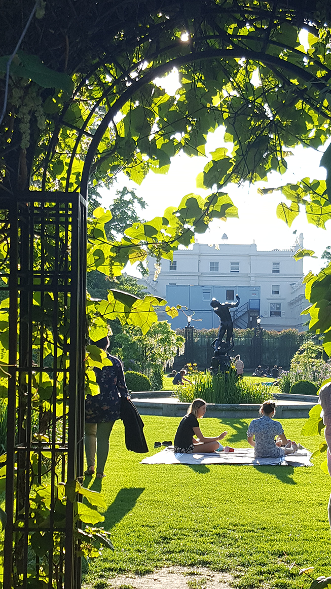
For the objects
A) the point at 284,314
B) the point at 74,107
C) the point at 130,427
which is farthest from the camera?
the point at 284,314

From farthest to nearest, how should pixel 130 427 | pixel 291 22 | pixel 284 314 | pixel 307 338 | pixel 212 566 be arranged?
pixel 284 314, pixel 307 338, pixel 130 427, pixel 212 566, pixel 291 22

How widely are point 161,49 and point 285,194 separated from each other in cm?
139

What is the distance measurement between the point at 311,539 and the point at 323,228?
281 centimetres

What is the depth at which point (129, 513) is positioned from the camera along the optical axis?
26.2 ft

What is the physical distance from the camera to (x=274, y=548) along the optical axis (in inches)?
263

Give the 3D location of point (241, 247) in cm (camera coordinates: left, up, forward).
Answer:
(-604, 370, 6693)

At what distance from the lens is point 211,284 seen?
207ft

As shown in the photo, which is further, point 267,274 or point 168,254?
point 267,274

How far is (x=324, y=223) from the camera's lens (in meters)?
5.71

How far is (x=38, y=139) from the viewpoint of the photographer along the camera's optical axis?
4.61 metres

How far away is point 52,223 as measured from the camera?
4.80m

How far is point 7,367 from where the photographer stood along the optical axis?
3.45m

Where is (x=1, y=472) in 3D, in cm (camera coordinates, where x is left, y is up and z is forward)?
(99, -108, 513)

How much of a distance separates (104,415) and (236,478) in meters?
2.07

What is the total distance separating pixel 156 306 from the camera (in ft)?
18.7

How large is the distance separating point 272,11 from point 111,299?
84.0 inches

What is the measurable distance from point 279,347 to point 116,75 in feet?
96.4

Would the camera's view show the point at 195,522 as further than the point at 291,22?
Yes

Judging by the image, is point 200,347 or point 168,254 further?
point 200,347

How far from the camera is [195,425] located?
11.5 metres

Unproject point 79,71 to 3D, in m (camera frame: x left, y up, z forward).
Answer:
(0.44, 1.15, 4.52)

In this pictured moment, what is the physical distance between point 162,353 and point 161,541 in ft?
52.4
